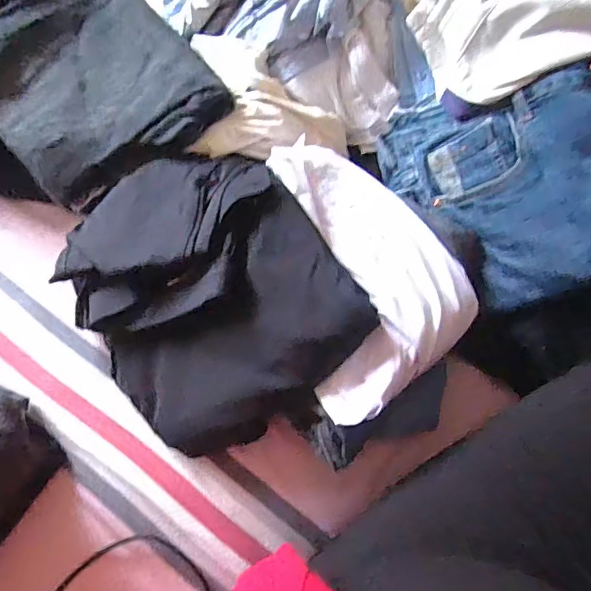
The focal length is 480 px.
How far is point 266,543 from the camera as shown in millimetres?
515

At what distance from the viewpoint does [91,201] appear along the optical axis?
569 mm

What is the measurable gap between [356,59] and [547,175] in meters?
0.273

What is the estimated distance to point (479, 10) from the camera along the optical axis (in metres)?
0.501

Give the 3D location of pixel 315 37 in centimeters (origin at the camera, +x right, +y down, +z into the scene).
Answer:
(2.5, -31.7, 58.3)

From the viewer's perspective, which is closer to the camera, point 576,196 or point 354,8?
point 576,196

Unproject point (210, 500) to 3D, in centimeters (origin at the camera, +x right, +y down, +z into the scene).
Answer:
(-9.2, 22.1, 51.3)

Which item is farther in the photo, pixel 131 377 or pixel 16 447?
pixel 131 377

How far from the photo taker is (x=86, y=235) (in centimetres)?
53.7

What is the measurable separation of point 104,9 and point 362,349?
1.770 ft

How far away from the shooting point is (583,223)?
45.2 centimetres

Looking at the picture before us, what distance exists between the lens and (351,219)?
1.678 feet

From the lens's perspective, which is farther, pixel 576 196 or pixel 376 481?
pixel 376 481

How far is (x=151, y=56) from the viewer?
597 mm

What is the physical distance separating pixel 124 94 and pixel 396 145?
33.5cm

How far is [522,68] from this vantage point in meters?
0.485

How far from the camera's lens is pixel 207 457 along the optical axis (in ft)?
1.694

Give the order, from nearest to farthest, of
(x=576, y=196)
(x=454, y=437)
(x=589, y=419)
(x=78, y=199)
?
(x=589, y=419) → (x=576, y=196) → (x=454, y=437) → (x=78, y=199)

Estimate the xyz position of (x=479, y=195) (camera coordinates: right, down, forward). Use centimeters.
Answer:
(20.1, -11.0, 52.1)

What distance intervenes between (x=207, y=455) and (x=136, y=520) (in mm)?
97

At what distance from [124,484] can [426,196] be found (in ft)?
1.528

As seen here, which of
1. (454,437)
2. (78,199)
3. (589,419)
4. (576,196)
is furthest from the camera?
(78,199)

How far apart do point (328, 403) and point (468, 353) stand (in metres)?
0.209
